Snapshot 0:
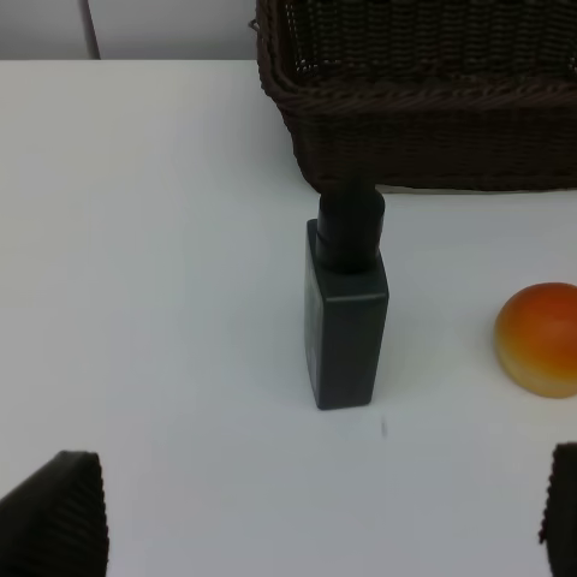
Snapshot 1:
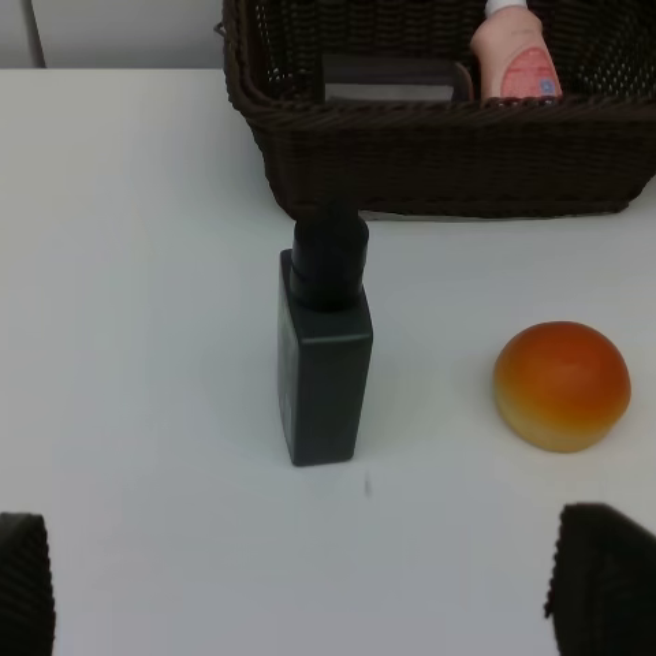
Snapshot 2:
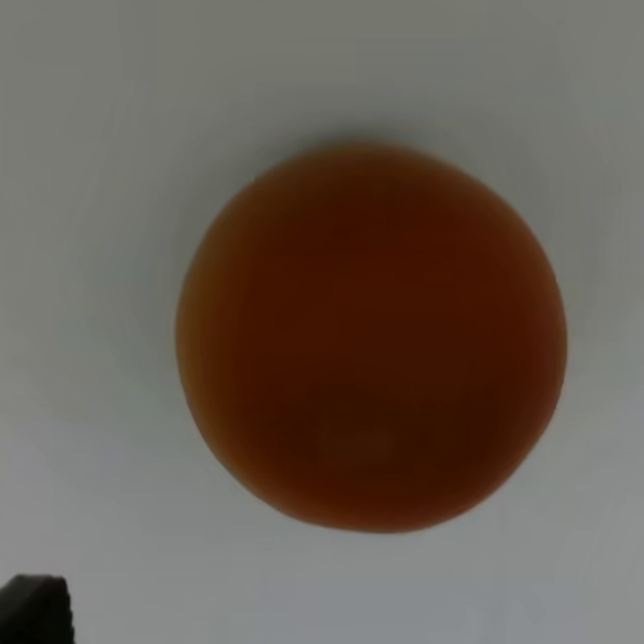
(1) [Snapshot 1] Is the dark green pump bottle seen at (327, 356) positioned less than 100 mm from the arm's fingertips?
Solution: nope
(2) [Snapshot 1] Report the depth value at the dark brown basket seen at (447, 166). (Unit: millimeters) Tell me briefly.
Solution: Estimated at 495 mm.
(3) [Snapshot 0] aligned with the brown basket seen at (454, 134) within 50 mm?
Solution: nope
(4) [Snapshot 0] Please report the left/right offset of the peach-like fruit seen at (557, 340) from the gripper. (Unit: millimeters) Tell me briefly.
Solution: Best guess: 139 mm right.
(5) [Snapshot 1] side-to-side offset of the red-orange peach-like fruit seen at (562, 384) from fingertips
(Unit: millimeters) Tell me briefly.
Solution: Close to 140 mm right.
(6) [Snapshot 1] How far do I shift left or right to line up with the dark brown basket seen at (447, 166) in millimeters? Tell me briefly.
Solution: Should be 100 mm right.
